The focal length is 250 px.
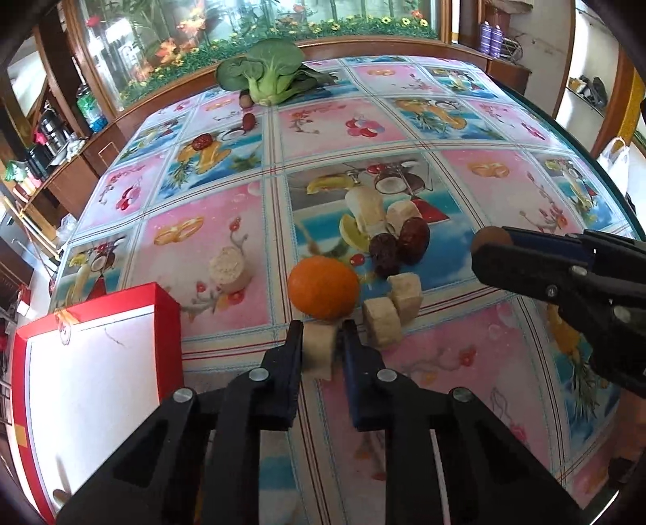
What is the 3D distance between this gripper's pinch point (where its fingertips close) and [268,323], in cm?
2.9

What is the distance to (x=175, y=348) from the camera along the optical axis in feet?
0.403

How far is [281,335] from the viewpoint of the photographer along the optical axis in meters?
0.130

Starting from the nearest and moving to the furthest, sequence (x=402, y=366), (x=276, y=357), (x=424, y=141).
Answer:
1. (x=276, y=357)
2. (x=402, y=366)
3. (x=424, y=141)

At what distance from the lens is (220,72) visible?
9.56 inches

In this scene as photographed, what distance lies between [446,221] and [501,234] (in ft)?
0.219

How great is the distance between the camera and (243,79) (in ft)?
0.843

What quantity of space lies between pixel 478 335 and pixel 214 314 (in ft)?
0.508

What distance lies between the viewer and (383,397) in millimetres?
70

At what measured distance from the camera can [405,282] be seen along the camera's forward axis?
0.373 ft

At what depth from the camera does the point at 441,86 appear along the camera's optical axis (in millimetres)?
301

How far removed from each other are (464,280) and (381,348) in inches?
2.58

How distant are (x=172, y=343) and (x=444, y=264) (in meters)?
0.169

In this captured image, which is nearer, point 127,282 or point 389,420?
point 389,420

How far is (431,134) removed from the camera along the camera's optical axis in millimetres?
213

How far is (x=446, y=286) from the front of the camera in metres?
0.131

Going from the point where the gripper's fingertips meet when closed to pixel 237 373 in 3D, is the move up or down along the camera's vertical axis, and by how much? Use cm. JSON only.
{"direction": "down", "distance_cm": 2.3}

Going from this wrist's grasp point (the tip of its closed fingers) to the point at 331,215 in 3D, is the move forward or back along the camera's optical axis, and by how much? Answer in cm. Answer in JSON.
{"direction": "forward", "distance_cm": 3.8}

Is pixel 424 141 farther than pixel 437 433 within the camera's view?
Yes

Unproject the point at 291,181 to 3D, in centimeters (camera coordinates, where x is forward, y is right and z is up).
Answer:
(19.2, -2.4, 6.8)

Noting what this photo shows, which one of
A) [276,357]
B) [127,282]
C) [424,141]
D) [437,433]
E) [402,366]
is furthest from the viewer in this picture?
[424,141]

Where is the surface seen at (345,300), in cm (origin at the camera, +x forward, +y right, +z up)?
(11.2, 1.1, -1.5)

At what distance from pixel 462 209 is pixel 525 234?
0.245 ft

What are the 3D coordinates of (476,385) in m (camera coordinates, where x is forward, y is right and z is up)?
(0.100, 0.082, -0.062)

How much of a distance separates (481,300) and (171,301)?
0.187m

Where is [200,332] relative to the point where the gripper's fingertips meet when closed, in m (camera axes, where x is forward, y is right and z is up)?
(0.004, -0.072, -0.006)

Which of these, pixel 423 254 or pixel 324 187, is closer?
pixel 423 254
